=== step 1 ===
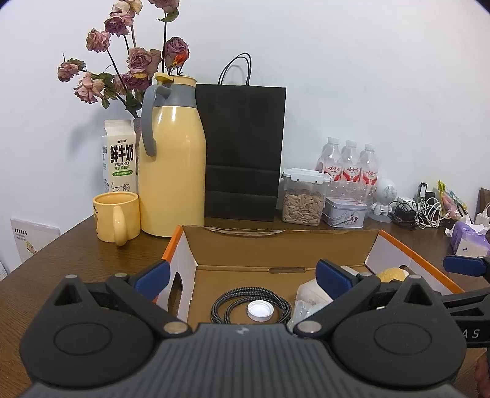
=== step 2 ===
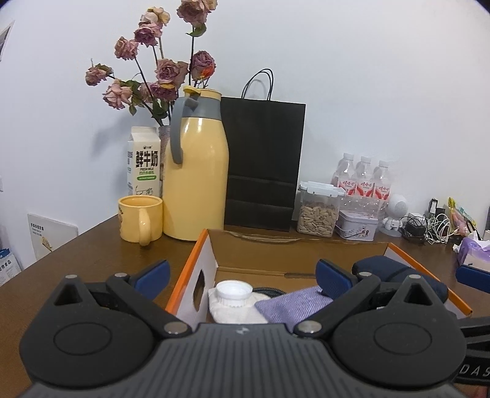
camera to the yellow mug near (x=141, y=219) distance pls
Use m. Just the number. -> 0.379
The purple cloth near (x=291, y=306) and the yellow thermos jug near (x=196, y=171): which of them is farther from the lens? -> yellow thermos jug
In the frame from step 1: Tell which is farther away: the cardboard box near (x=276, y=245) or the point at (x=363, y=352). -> cardboard box near (x=276, y=245)
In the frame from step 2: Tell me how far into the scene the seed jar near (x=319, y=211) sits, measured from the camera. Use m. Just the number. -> 0.556
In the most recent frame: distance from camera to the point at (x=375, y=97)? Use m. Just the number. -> 0.595
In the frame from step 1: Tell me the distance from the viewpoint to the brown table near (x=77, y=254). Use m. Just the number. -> 0.318
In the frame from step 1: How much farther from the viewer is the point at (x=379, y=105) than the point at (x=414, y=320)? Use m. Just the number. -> 0.545
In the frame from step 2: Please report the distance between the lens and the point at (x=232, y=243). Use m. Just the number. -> 0.353
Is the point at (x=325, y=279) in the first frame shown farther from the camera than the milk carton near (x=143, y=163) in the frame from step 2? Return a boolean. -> False
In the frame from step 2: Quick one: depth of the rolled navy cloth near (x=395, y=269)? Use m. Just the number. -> 0.234
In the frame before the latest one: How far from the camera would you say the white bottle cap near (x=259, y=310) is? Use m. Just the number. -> 0.243
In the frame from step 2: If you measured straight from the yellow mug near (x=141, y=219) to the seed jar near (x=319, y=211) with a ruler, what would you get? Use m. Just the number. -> 0.412
